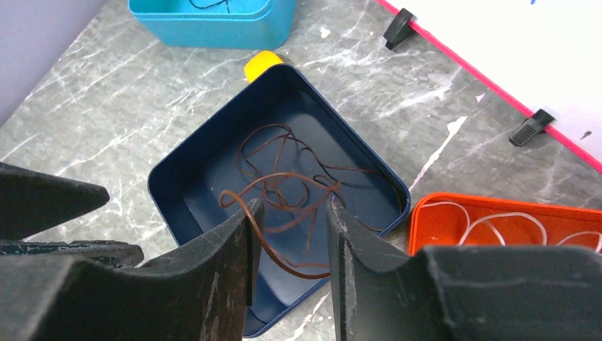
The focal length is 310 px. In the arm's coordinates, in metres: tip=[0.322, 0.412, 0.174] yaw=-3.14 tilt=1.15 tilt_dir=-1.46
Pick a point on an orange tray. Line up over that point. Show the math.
Orange tray: at (437, 227)
Where the gripper would land: (339, 231)
Error right in the image ≈ 0.090 m
Error up in the image ≈ 0.001 m
Image right, in the arm's axes = (cos(yaw), sin(yaw)) = (cos(-3.14), sin(-3.14)) = (-1.000, -0.002)
Image up, in the arm's axes = (-sin(yaw), cos(yaw)) = (0.002, -1.000)
Move = error right * image right + error up * image up = 0.090 * (-1.000, -0.002) + 0.001 * (0.002, -1.000) = (-0.090, -0.001) m
Target = tip + move = (0.322, 0.412) + (-0.090, -0.001) = (0.232, 0.411) m
Length of the move = sqrt((-0.090)^2 + (-0.001)^2) = 0.090 m
Lined up already (within 0.02 m)? 0.090 >= 0.02, so no
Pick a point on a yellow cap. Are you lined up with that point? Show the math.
Yellow cap: at (266, 56)
Where the gripper would land: (339, 231)
Error right in the image ≈ -0.071 m
Error up in the image ≈ 0.187 m
Image right, in the arm's axes = (cos(yaw), sin(yaw)) = (cos(-3.14), sin(-3.14)) = (-1.000, -0.002)
Image up, in the arm's axes = (-sin(yaw), cos(yaw)) = (0.002, -1.000)
Move = error right * image right + error up * image up = -0.071 * (-1.000, -0.002) + 0.187 * (0.002, -1.000) = (0.071, -0.187) m
Target = tip + move = (0.322, 0.412) + (0.071, -0.187) = (0.393, 0.225) m
Length of the move = sqrt(0.071^2 + (-0.187)^2) = 0.200 m
Lined up (within 0.02 m)? 0.200 >= 0.02, so no
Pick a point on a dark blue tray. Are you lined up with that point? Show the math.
Dark blue tray: at (197, 172)
Where the gripper would land: (339, 231)
Error right in the image ≈ -0.155 m
Error up in the image ≈ 0.066 m
Image right, in the arm's axes = (cos(yaw), sin(yaw)) = (cos(-3.14), sin(-3.14)) = (-1.000, -0.002)
Image up, in the arm's axes = (-sin(yaw), cos(yaw)) = (0.002, -1.000)
Move = error right * image right + error up * image up = -0.155 * (-1.000, -0.002) + 0.066 * (0.002, -1.000) = (0.155, -0.066) m
Target = tip + move = (0.322, 0.412) + (0.155, -0.066) = (0.477, 0.346) m
Length of the move = sqrt(0.155^2 + (-0.066)^2) = 0.168 m
Lined up (within 0.02 m)? 0.168 >= 0.02, so no
